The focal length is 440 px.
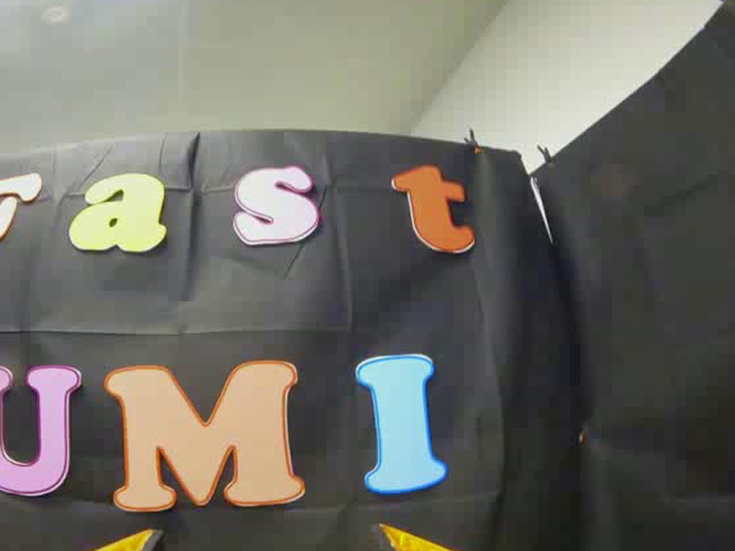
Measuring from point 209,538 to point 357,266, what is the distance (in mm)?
666

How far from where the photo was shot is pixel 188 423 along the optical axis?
652 millimetres

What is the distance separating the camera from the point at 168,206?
35.08 inches

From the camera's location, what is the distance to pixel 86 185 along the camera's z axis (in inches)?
34.03

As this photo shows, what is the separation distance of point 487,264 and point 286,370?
557 mm

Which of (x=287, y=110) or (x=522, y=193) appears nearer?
(x=522, y=193)

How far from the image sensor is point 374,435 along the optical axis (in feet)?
2.452

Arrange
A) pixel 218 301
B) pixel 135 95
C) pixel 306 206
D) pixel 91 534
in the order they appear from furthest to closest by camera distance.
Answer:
pixel 135 95 → pixel 306 206 → pixel 218 301 → pixel 91 534

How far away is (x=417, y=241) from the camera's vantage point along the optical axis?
1007 millimetres

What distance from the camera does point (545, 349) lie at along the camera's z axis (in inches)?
37.12

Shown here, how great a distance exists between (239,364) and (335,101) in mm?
1866

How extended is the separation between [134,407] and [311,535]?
1.338ft

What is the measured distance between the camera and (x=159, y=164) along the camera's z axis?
3.126 feet

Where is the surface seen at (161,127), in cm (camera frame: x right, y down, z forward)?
(-100.5, -96.2, 204.7)

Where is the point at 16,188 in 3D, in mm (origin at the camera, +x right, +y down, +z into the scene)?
(-814, -310, 805)

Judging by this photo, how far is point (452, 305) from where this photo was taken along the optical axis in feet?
3.105

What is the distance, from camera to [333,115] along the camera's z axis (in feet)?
7.321

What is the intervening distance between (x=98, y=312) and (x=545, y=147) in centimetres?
144.3

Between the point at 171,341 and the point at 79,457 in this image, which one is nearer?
the point at 79,457

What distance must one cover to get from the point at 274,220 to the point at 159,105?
1.532 meters

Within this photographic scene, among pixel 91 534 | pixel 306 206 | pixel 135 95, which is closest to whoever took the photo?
pixel 91 534

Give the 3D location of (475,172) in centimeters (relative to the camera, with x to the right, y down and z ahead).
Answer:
(31.9, -34.4, 121.1)

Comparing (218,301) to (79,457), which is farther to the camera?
(218,301)
